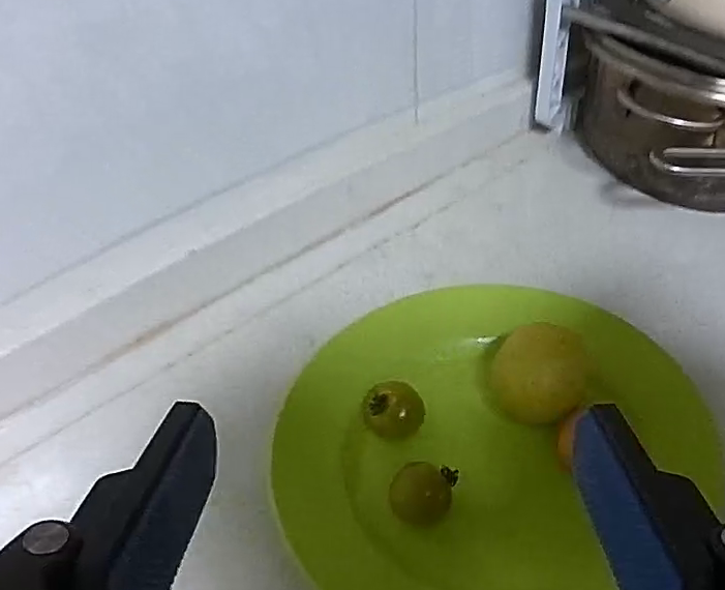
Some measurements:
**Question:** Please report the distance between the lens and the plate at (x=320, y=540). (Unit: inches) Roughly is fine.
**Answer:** 10 inches

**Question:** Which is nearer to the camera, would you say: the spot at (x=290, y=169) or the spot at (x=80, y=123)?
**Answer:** the spot at (x=80, y=123)

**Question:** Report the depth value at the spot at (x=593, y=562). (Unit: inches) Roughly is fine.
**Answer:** 10 inches

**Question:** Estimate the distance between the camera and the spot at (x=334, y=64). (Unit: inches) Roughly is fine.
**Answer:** 15 inches

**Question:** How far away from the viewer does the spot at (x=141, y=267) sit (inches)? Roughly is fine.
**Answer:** 14 inches

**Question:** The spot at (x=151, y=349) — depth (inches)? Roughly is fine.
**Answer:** 15 inches

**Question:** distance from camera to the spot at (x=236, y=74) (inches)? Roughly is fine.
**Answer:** 13 inches

